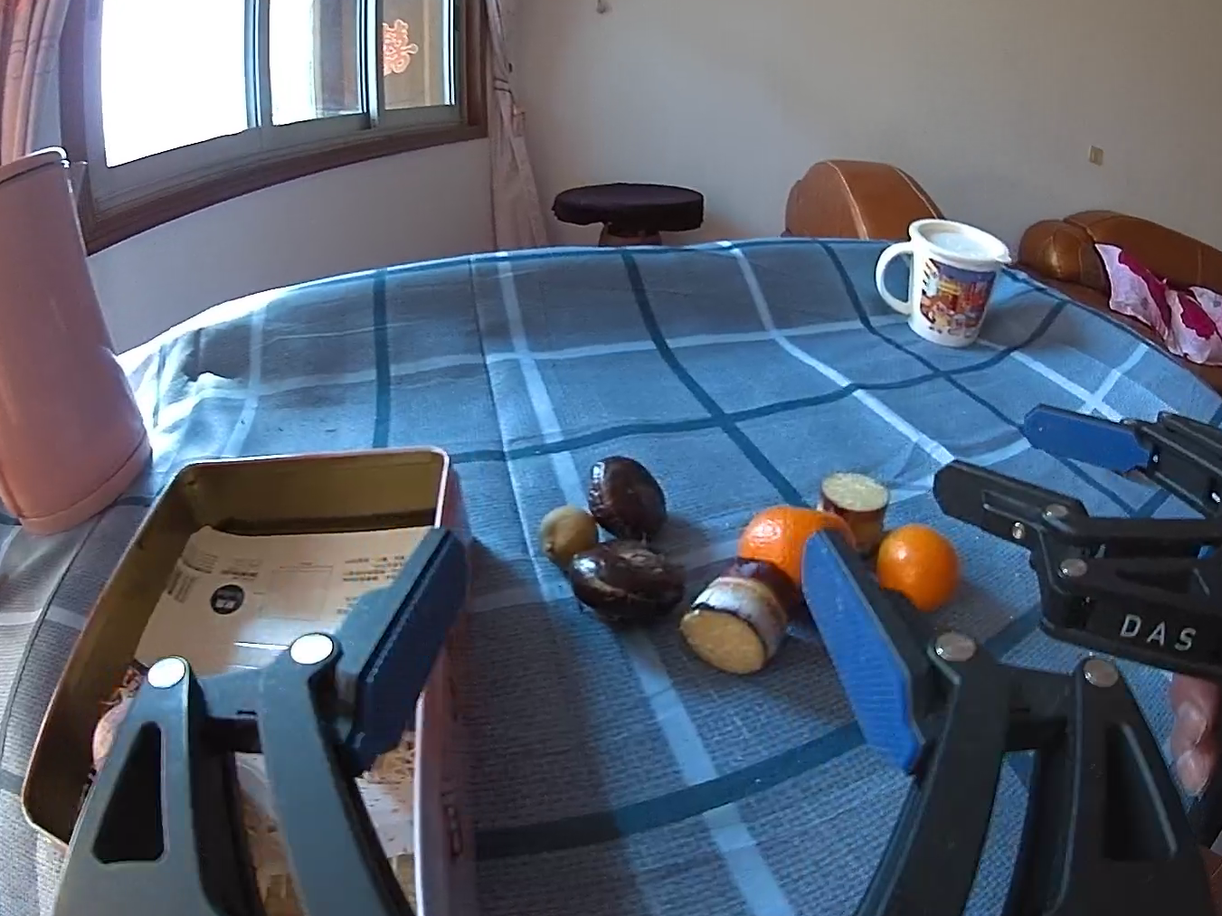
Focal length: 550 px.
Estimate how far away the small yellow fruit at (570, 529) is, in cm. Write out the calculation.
Actual span ≈ 2.5 cm
Opposite edges: (543, 549), (590, 516)
Span in pixels = √((590 − 543)² + (549 − 516)²) = 57 px
Distance = focal length × actual span / span in pixels = 550 × 2.5 / 57 = 24.1 cm
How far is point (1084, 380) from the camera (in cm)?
36.0
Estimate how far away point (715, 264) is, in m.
0.480
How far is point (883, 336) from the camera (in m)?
0.472
